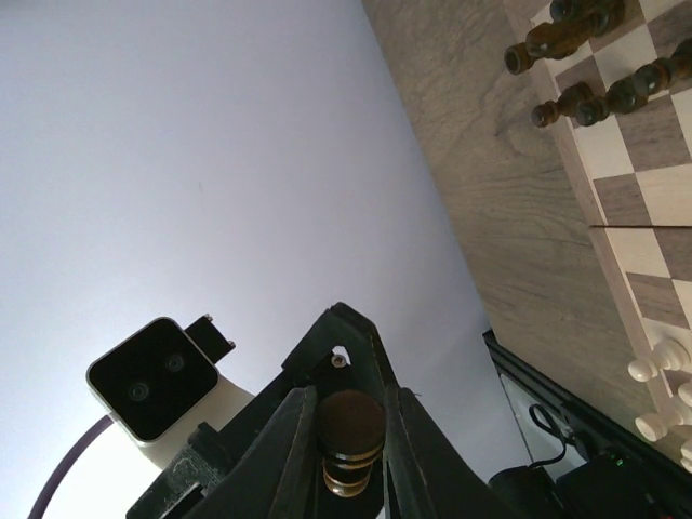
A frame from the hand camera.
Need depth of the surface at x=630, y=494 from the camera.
34.6 cm
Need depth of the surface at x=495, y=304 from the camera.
54.8 cm
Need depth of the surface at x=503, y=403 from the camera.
68.2 cm
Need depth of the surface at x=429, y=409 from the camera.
67.2 cm
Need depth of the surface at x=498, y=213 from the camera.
42.5 cm
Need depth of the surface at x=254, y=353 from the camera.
63.3 cm
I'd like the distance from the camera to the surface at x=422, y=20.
39.8 cm
